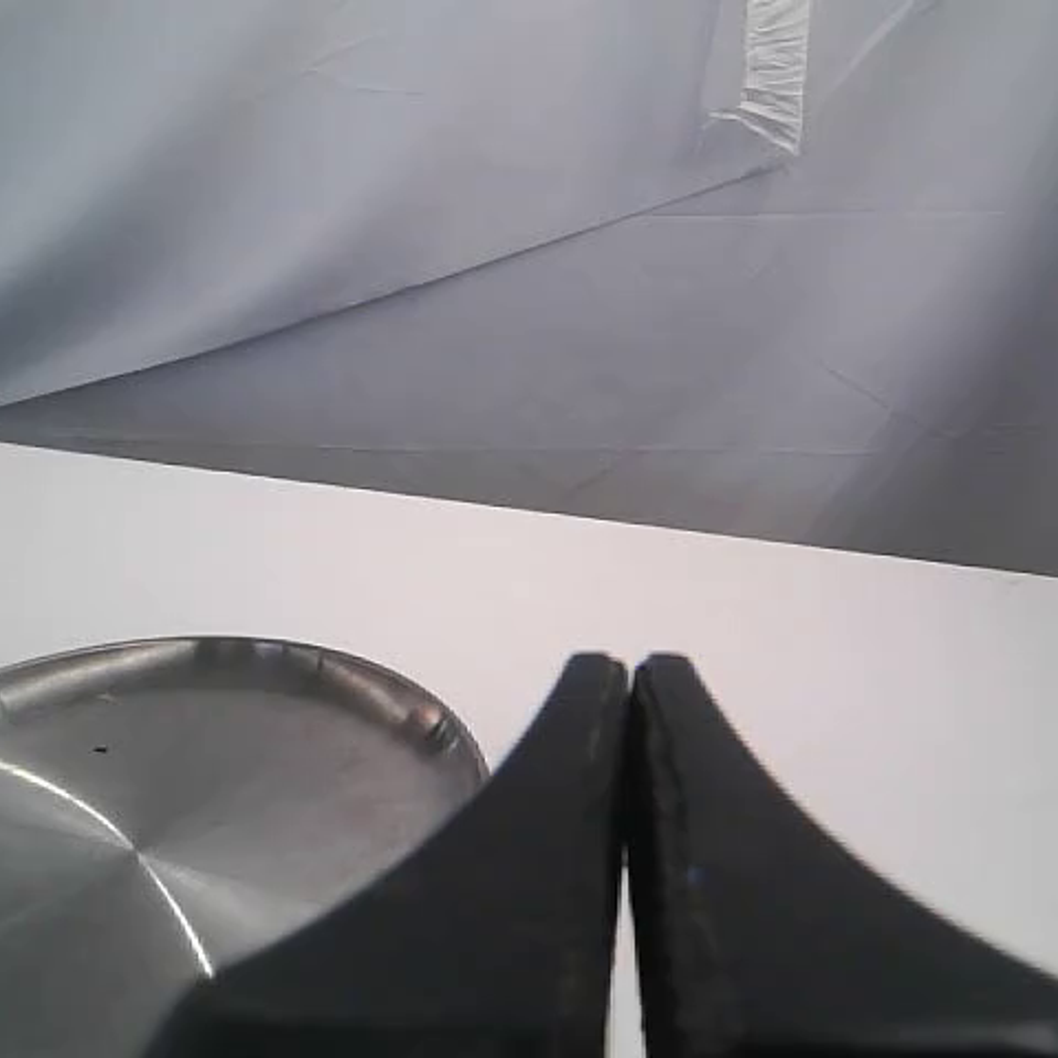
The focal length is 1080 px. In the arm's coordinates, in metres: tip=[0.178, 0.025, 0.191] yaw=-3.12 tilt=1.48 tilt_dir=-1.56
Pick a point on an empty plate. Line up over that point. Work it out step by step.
Empty plate: pixel (155, 772)
Where the gripper would land: below the picture
Gap right in the picture ~ -0.172 m
Gap up in the picture ~ 0.264 m
Picture right, in the arm's axes = (cos(yaw), sin(yaw)) = (cos(-3.12), sin(-3.12)) = (-1.000, -0.022)
Picture up, in the arm's axes = (-sin(yaw), cos(yaw)) = (0.022, -1.000)
Move = gap right * picture right + gap up * picture up = -0.172 * (-1.000, -0.022) + 0.264 * (0.022, -1.000) = (0.178, -0.260) m
Goal = tip + move = (0.178, 0.025) + (0.178, -0.260) = (0.356, -0.235) m
Distance to move = sqrt(0.178**2 + (-0.260)**2) = 0.315 m
Already lined up (within 0.02 m)? 0.315 >= 0.02, so no
